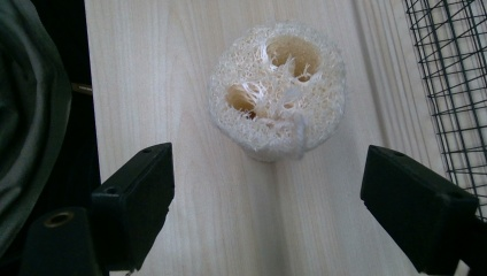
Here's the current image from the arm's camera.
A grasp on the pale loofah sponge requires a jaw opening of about 6 cm.
